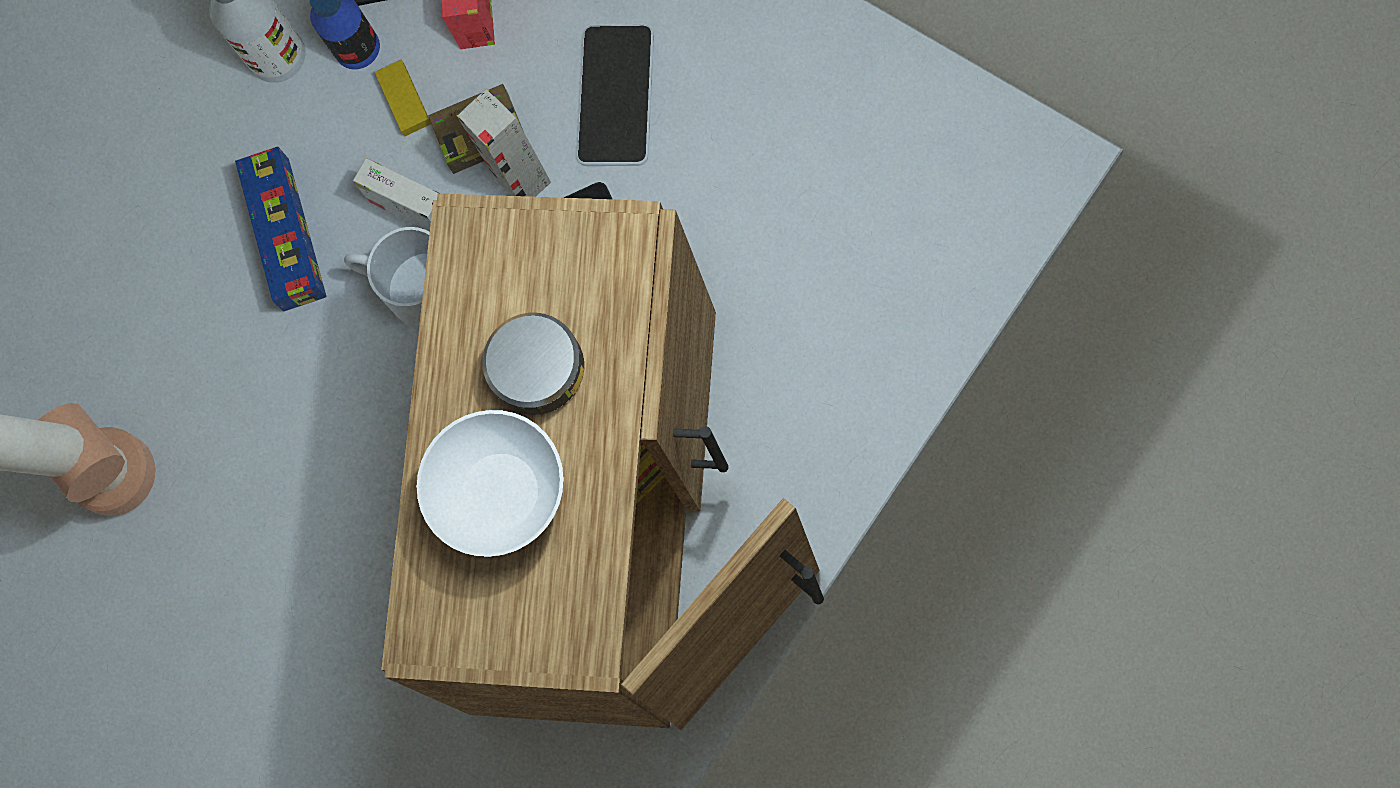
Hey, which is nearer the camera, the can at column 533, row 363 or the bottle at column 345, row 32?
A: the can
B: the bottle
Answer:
A: the can
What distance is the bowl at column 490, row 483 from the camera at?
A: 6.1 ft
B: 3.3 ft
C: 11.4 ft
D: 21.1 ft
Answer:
A: 6.1 ft
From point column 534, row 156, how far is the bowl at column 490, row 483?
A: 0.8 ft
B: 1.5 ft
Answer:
B: 1.5 ft
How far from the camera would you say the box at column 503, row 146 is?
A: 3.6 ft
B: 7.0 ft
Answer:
B: 7.0 ft
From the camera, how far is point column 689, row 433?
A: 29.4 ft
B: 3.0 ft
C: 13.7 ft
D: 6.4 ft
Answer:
D: 6.4 ft
